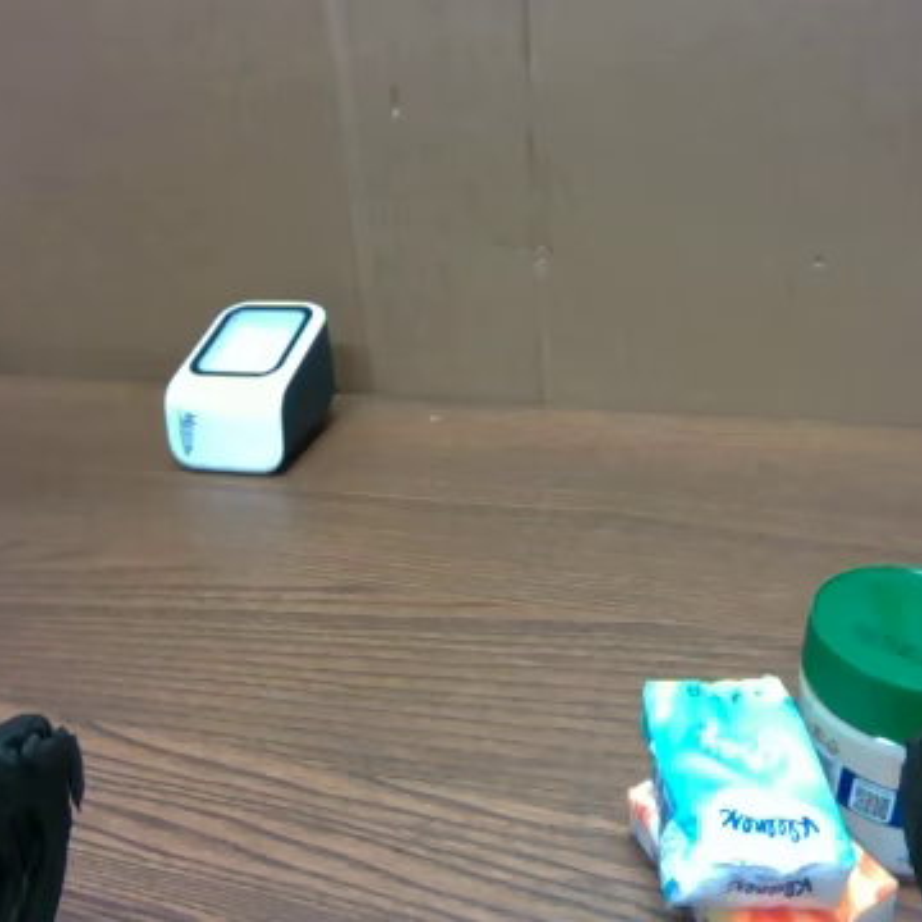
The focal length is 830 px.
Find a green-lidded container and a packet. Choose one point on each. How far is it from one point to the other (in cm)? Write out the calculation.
Green-lidded container: at (913, 649), depth: about 26.0 cm
Packet: at (754, 833), depth: about 23.9 cm
Difference across the image: about 7.4 cm
Depth difference = 26.0 - 23.9 = 2.1 cm
Straight-line distance = sqrt(difference across the image^2 + depth difference^2) = sqrt(7.4^2 + 2.1^2) = 7.7 cm
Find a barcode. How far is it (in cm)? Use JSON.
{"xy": [874, 802], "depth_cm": 26.1}
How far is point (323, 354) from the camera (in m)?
0.618
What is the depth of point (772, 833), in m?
0.238
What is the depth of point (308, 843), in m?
0.305
